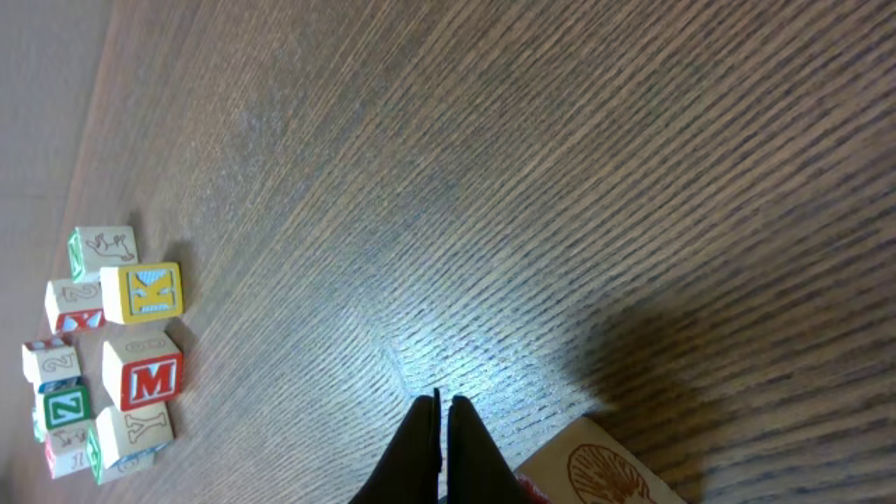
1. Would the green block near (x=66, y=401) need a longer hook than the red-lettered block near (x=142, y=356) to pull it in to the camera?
yes
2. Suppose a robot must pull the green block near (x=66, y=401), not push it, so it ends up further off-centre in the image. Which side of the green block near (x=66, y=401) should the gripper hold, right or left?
left
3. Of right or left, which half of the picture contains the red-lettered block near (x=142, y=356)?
left
